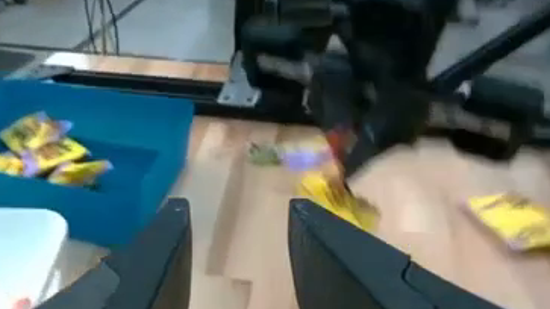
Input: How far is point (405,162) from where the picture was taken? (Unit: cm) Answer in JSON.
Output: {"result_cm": 60.3}
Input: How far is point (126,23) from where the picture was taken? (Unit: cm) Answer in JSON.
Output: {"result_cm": 350.1}
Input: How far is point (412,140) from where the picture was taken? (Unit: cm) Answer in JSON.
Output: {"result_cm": 33.8}
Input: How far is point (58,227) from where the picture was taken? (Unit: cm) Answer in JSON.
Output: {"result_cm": 33.7}
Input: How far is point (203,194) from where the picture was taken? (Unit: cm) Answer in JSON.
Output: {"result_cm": 51.6}
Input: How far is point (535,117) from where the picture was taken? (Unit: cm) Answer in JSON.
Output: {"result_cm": 30.6}
